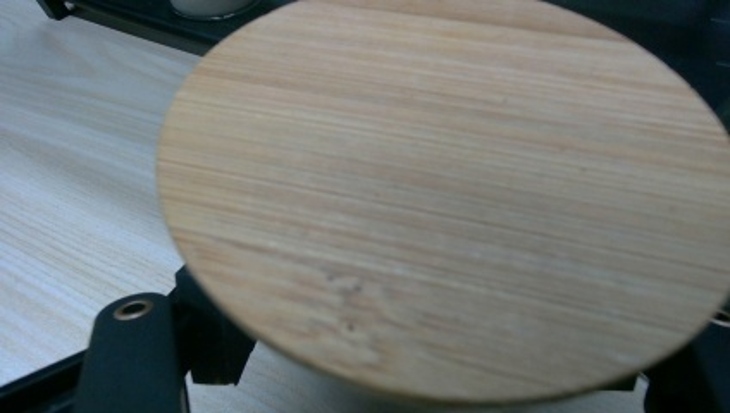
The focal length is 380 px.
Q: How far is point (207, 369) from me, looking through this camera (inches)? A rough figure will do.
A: 3 inches
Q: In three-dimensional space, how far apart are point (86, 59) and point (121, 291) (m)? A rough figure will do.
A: 0.16 meters
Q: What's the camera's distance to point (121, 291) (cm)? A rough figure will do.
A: 13 centimeters
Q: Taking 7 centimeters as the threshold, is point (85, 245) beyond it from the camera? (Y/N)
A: Y
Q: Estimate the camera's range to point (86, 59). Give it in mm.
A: 218 millimeters
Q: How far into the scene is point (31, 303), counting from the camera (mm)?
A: 130 millimeters
